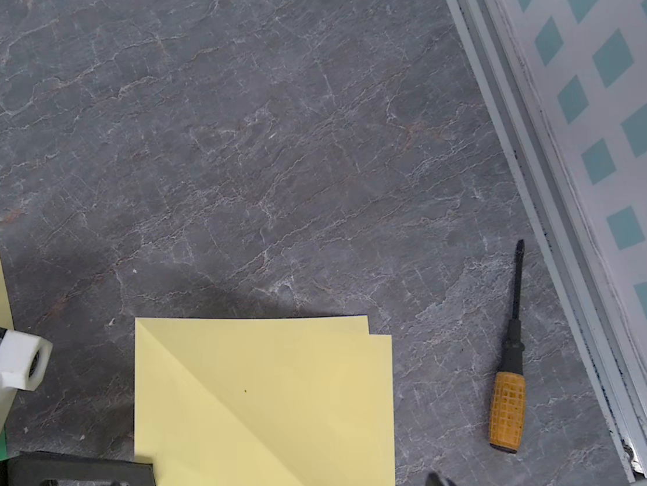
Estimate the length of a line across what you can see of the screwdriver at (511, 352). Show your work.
Real size ~ 16.5 cm
Edges: (504, 451), (520, 240)
Size in pixels = sqrt((520 - 504)**2 + (451 - 240)**2) = 212 px
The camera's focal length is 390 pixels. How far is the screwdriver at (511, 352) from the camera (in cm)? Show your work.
Distance = focal length * real size / size in pixels = 390 * 16.5 / 212 = 30.4 cm
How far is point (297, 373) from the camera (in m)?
0.26
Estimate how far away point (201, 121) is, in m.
0.38
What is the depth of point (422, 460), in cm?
31.5
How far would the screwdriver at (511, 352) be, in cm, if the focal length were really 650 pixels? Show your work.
Distance = focal length * real size / size in pixels = 650 * 16.5 / 212 = 50.6 cm
